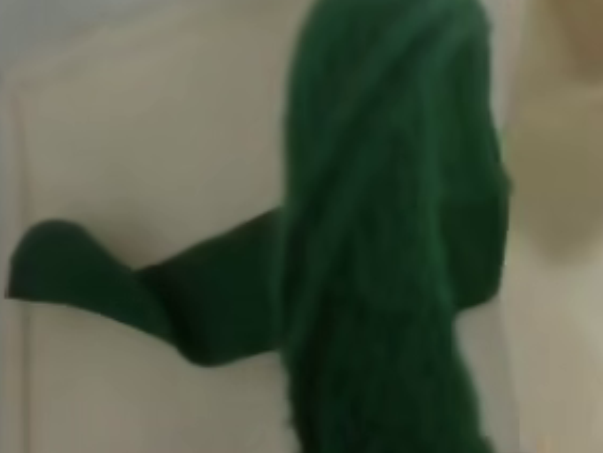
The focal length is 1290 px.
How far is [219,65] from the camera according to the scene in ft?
1.462

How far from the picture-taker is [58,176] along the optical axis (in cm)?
45.7

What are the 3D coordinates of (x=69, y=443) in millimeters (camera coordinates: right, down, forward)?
(-77, 72, 437)

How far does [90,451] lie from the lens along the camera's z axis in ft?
1.427

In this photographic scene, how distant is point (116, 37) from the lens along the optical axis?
461mm

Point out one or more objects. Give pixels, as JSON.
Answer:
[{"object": "strap", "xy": [394, 362]}]

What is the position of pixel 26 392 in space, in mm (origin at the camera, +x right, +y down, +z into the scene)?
(-92, 56, 445)

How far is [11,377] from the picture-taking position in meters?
0.447

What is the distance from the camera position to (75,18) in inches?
18.79

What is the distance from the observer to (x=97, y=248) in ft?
1.398

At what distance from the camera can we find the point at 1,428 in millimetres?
443
